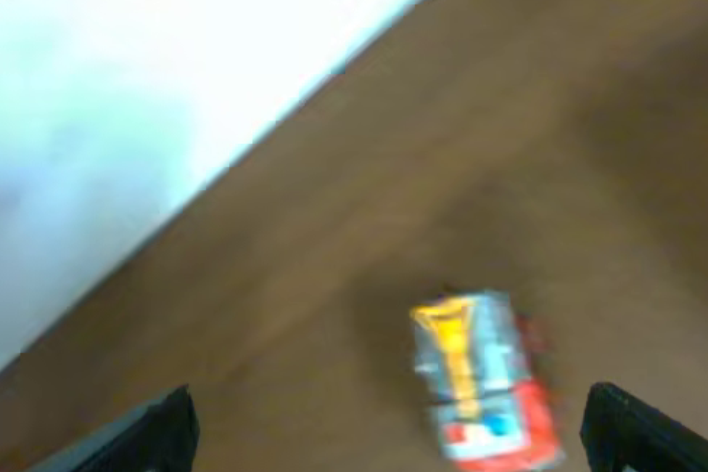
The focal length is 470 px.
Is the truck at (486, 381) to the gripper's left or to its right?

Right.

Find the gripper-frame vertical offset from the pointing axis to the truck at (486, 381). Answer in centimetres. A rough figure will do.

9 centimetres down.

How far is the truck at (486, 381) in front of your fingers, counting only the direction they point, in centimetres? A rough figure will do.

Approximately 11 centimetres.

